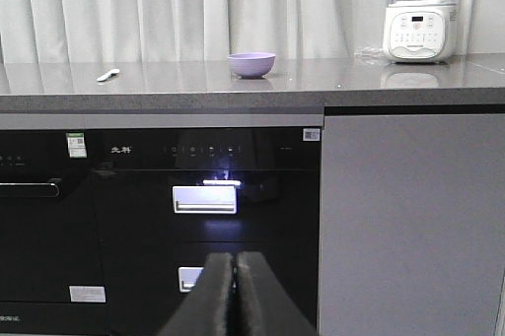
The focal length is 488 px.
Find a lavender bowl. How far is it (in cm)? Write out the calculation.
Pixel: (252, 63)
Edges: (229, 65), (273, 65)
Apparent size = 273 − 229 = 44 px
Physical size ≈ 11.8 cm
Depth = focal length × physical size ÷ apparent size = 488 × 11.8 ÷ 44 = 130.9 cm
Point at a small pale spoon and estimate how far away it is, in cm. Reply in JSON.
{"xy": [107, 73], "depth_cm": 141.7}
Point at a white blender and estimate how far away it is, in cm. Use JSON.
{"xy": [420, 6], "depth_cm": 137.3}
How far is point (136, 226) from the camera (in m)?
1.290
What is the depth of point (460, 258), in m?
1.196
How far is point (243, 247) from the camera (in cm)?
128.6
